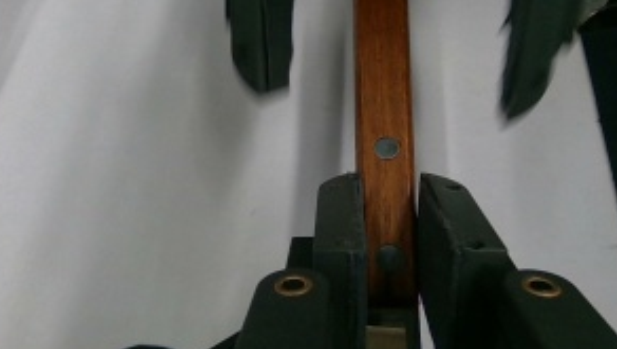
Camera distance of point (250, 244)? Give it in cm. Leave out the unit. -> 15.6
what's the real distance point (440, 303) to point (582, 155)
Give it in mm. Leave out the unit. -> 122
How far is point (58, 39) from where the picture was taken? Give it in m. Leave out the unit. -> 0.194
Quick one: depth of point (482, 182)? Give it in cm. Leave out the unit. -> 16.2
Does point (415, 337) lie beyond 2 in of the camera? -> yes
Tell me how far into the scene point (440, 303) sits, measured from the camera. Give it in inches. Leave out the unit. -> 3.0
